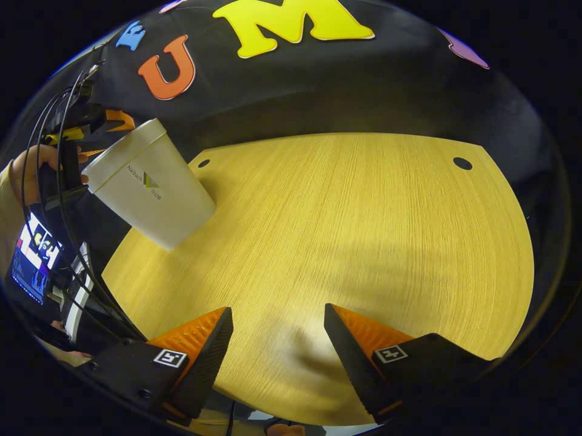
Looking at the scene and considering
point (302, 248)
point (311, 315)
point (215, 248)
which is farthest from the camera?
point (215, 248)

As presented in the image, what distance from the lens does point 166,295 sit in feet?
1.04

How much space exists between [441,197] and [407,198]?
7.9cm

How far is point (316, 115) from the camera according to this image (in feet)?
1.60

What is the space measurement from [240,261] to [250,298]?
0.265ft

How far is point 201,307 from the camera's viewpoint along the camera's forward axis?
0.28 m

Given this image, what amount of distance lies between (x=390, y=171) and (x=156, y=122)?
19.25 inches

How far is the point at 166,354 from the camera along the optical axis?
5.6 centimetres

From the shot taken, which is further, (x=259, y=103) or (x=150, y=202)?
(x=259, y=103)

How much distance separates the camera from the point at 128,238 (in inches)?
20.91

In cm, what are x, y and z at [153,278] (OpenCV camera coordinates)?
(-33.0, 16.4, 35.9)

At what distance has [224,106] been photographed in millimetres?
514

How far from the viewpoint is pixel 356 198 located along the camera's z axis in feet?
1.15

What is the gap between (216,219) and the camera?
429mm

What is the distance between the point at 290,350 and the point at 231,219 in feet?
1.04

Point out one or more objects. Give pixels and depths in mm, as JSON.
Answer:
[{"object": "white desktop garbage bin", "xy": [152, 191], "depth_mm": 308}]

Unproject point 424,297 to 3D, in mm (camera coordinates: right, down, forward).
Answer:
(187, 121, 199)

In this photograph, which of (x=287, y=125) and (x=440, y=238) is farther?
(x=287, y=125)
